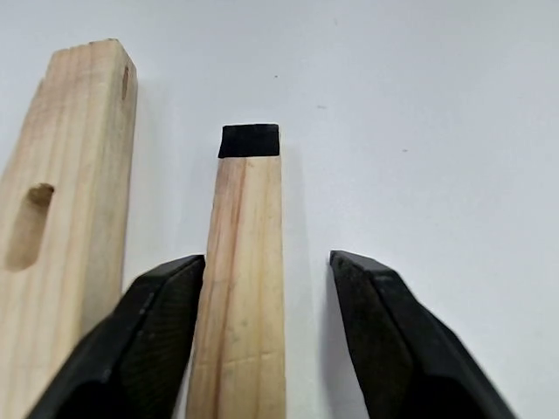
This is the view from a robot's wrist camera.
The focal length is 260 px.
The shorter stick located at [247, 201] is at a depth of 9.8 centimeters.
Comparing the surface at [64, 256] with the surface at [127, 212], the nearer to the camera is the surface at [64, 256].
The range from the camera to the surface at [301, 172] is 12.3 centimeters.
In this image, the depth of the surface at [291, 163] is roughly 12.5 centimeters.
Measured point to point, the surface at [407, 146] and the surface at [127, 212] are 13.3 centimeters apart.
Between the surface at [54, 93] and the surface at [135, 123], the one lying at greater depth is the surface at [135, 123].
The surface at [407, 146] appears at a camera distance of 12.7 centimeters.
